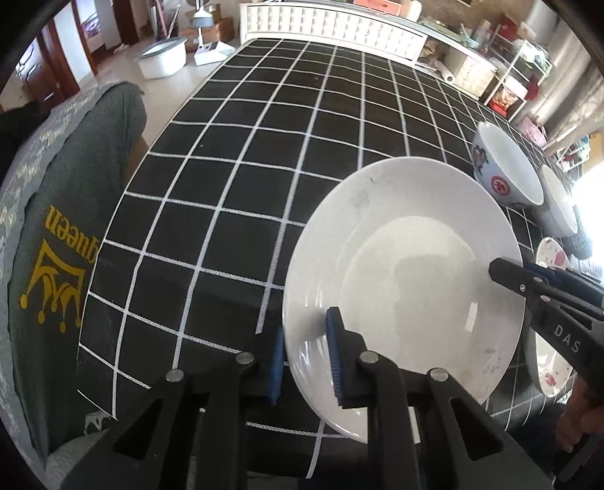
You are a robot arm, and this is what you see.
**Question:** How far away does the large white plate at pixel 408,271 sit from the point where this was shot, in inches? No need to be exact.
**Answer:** 6 in

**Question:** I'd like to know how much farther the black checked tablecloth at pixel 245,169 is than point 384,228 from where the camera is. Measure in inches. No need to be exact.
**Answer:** 1 in

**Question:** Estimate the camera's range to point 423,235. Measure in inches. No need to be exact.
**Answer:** 6 in

